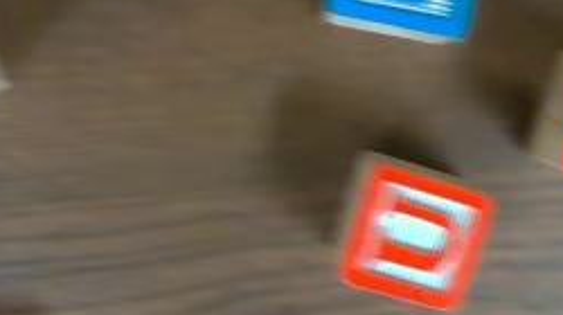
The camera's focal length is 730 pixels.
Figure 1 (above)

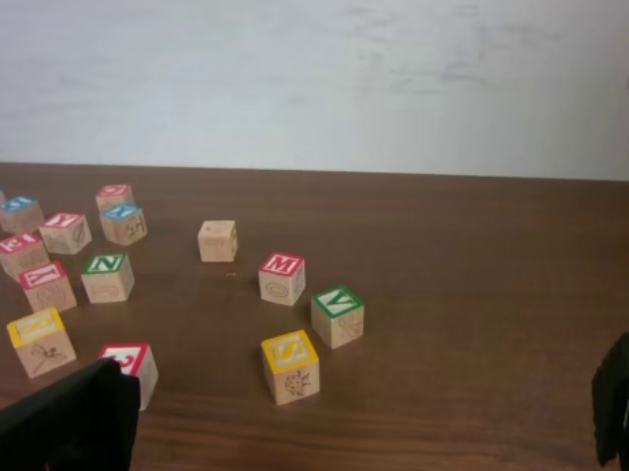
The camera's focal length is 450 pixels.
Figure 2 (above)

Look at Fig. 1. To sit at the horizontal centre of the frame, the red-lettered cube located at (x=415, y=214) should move left.
